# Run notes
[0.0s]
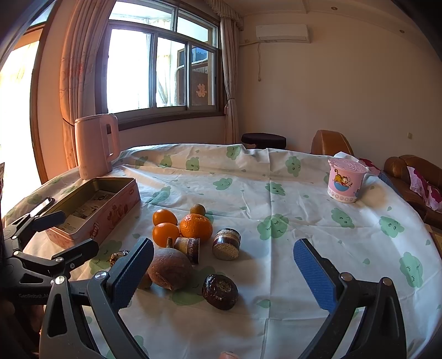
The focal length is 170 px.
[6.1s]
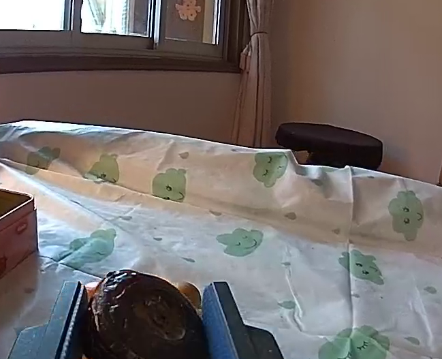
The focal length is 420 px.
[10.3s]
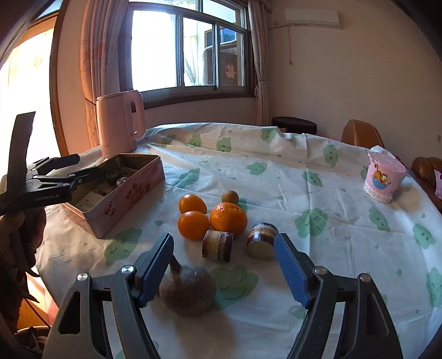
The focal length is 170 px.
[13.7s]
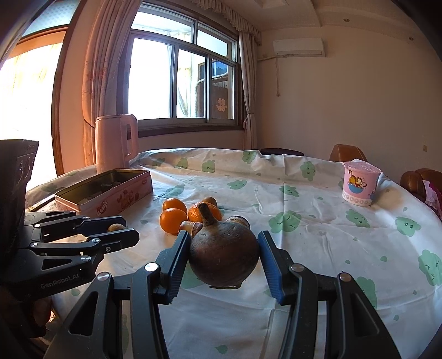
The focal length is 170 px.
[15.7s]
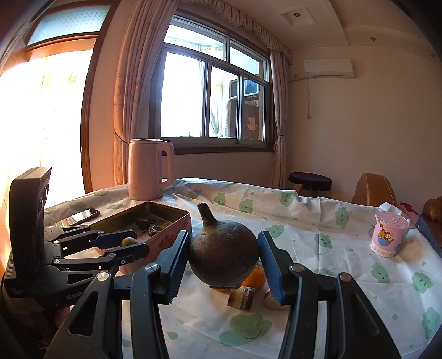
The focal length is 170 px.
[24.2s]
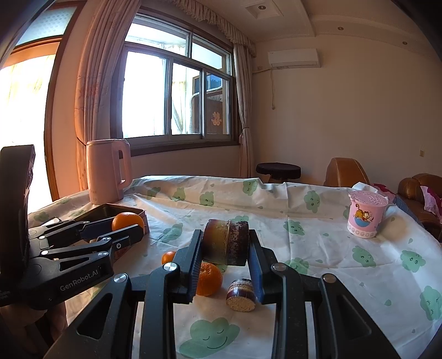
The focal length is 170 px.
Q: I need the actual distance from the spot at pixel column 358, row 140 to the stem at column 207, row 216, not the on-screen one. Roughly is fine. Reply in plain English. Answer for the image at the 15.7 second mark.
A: distance from the spot at pixel column 358, row 140 to the stem at column 207, row 216 is roughly 2532 mm
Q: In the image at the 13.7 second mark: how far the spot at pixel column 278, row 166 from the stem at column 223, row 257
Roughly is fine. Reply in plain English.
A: From the spot at pixel column 278, row 166 to the stem at column 223, row 257 it is 392 mm.
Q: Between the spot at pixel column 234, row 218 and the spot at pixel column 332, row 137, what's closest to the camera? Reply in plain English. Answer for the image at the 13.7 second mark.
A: Between the spot at pixel column 234, row 218 and the spot at pixel column 332, row 137, the one that comes first in depth is the spot at pixel column 234, row 218.
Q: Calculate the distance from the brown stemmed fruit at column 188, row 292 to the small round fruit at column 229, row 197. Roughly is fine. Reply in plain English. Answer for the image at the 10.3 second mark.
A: The vector from the brown stemmed fruit at column 188, row 292 to the small round fruit at column 229, row 197 has a length of 157 mm.
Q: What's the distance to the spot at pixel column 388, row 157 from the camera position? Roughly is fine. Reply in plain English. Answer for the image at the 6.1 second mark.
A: The distance from the camera to the spot at pixel column 388, row 157 is 2417 mm.
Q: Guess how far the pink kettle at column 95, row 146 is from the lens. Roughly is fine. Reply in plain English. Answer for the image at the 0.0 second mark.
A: The picture puts the pink kettle at column 95, row 146 at a depth of 430 mm.
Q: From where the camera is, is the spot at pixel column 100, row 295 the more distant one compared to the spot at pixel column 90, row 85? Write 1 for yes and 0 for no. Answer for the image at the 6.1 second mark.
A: 0
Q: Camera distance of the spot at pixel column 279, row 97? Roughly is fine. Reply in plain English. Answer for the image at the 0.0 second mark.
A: The picture puts the spot at pixel column 279, row 97 at a depth of 2102 mm.
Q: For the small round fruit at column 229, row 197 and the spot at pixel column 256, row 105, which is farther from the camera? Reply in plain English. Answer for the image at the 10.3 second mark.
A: Of the two, the small round fruit at column 229, row 197 and the spot at pixel column 256, row 105, the farther is the spot at pixel column 256, row 105.
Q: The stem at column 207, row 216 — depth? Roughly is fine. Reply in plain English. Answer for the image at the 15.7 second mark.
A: The camera sees the stem at column 207, row 216 at a depth of 108 mm.
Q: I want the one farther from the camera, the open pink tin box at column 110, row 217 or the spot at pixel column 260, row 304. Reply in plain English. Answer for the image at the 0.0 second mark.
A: Out of the open pink tin box at column 110, row 217 and the spot at pixel column 260, row 304, the one further from the camera is the open pink tin box at column 110, row 217.
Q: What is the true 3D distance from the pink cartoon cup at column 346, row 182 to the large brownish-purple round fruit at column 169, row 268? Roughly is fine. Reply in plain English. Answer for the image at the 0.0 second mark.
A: The 3D distance between the pink cartoon cup at column 346, row 182 and the large brownish-purple round fruit at column 169, row 268 comes to 369 mm.
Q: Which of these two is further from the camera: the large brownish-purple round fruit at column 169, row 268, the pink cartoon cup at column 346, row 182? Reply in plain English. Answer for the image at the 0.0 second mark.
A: When the large brownish-purple round fruit at column 169, row 268 and the pink cartoon cup at column 346, row 182 are compared by camera distance, the farther is the pink cartoon cup.
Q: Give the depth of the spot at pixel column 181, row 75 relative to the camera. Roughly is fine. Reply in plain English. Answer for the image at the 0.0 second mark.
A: Measured from the camera, the spot at pixel column 181, row 75 is 1605 mm away.
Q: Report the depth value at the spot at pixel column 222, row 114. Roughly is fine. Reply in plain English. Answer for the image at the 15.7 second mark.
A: Measured from the camera, the spot at pixel column 222, row 114 is 1793 mm away.
